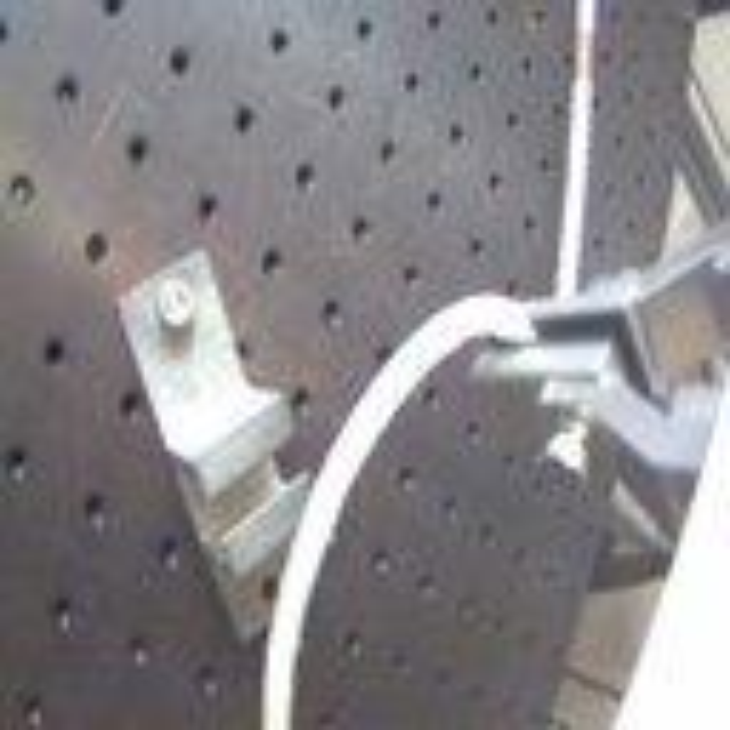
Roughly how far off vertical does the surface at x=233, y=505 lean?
Roughly 87 degrees.

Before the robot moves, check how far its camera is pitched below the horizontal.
Roughly 56 degrees.

